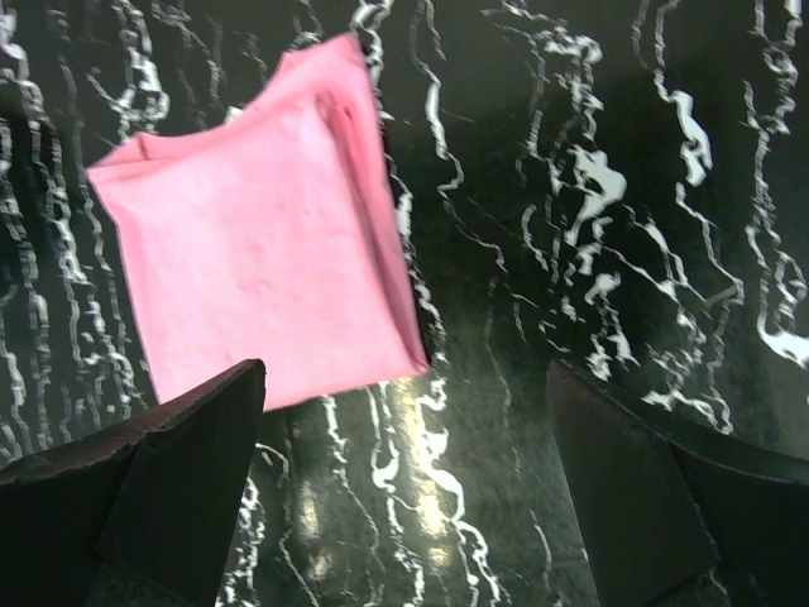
- How far is the pink t-shirt at (257, 220) from where the fingertips are? Use a full sentence.
- The gap between the jaw tips and the pink t-shirt at (257, 220) is about 228mm.
